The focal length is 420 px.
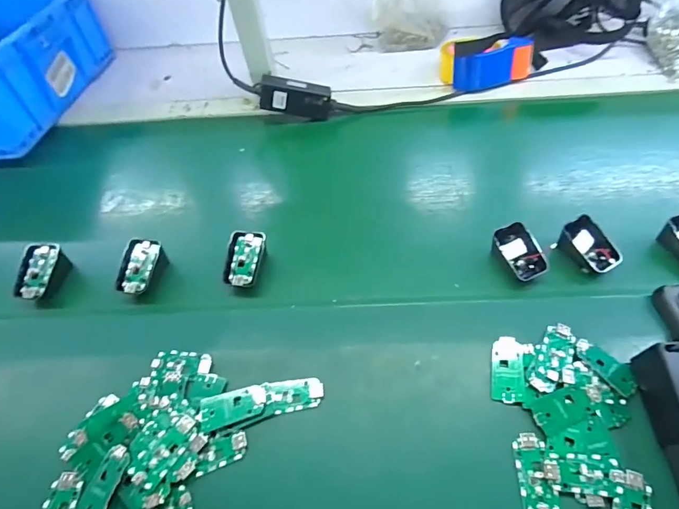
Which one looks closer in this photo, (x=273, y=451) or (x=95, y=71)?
(x=273, y=451)

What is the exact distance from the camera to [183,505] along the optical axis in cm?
38.7

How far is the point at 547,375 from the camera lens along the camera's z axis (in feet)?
1.32

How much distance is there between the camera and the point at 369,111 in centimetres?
74.1

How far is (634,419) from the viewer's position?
1.244 feet

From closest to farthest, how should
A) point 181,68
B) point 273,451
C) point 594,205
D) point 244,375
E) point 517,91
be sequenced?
1. point 273,451
2. point 244,375
3. point 594,205
4. point 517,91
5. point 181,68

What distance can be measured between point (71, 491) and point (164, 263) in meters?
0.25

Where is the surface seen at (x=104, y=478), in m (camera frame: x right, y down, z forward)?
(-0.213, 0.204, 0.404)

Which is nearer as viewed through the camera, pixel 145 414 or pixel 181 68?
pixel 145 414

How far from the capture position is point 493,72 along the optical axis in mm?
705

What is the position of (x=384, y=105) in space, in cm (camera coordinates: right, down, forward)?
(8.1, -26.6, 73.4)

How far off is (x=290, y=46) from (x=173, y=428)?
0.80 metres

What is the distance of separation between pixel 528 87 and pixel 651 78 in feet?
0.71

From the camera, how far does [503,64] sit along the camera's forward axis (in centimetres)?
69.8

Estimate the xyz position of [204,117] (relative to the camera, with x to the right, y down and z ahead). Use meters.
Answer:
(-0.239, -0.247, 0.759)

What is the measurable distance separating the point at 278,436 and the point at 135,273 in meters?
0.27

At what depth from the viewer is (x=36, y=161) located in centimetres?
85.0

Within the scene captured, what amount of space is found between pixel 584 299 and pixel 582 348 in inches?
3.33

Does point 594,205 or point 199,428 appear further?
point 594,205

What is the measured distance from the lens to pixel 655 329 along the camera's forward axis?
43.2cm

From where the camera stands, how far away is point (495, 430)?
0.39m

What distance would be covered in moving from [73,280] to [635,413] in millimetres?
678

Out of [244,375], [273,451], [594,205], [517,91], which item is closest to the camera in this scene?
[273,451]
